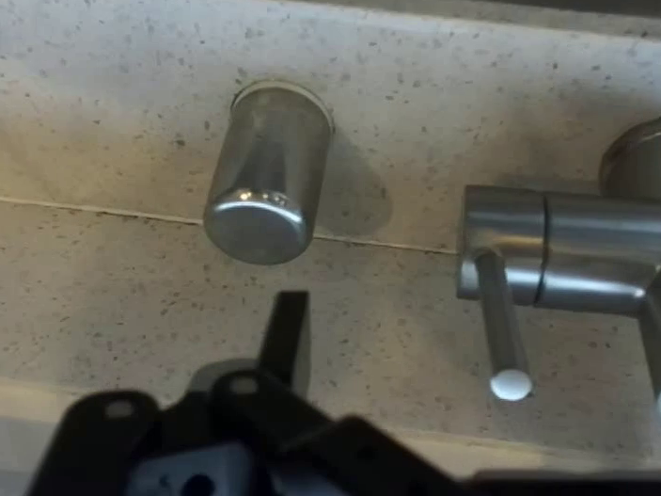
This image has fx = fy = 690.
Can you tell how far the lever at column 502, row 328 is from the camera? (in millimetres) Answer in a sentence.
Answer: The camera is 191 mm from the lever at column 502, row 328.
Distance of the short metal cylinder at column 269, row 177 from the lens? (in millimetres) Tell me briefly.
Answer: 257 mm, roughly.
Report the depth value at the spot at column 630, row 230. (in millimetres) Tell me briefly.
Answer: About 238 mm from the camera.
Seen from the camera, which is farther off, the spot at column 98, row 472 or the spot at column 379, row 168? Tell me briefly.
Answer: The spot at column 379, row 168 is further.
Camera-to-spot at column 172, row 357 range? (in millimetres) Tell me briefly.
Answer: I'd estimate 303 mm.
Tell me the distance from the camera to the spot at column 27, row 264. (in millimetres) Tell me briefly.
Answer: 337 mm, roughly.
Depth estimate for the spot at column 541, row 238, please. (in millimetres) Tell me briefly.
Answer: I'd estimate 241 mm.
